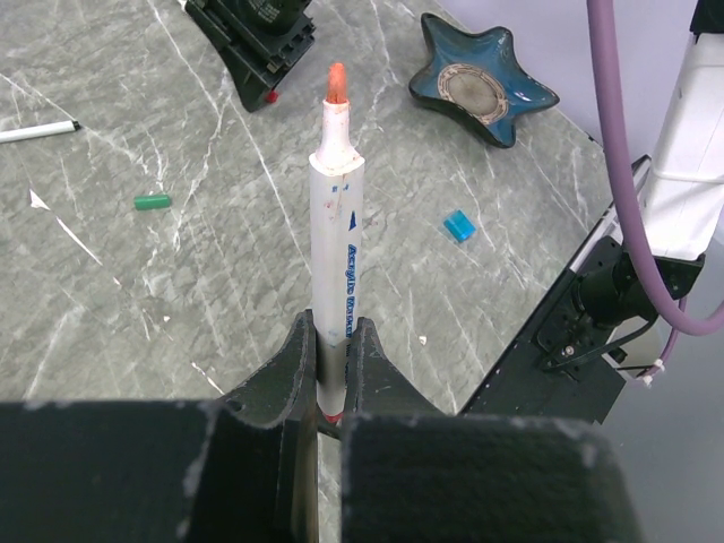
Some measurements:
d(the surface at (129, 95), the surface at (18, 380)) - 30 cm
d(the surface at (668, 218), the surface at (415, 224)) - 24 cm
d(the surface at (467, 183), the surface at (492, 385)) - 24 cm
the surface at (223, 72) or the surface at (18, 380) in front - the surface at (18, 380)
